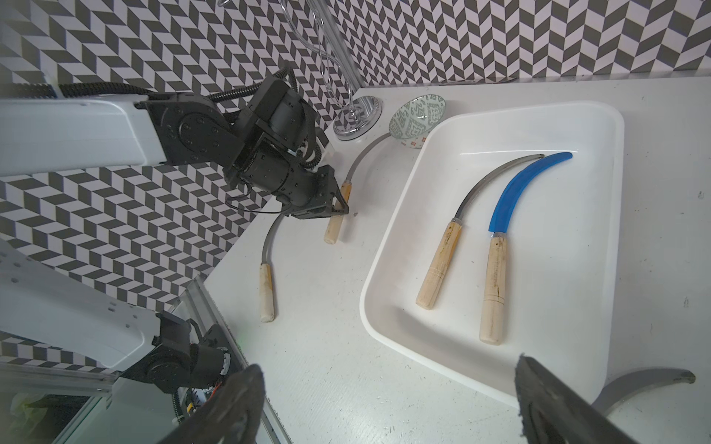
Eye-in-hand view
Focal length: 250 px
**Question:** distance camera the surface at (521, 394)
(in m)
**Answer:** 0.082

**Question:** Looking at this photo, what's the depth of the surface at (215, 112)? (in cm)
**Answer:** 26.0

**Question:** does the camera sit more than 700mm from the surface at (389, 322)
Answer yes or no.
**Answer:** No.

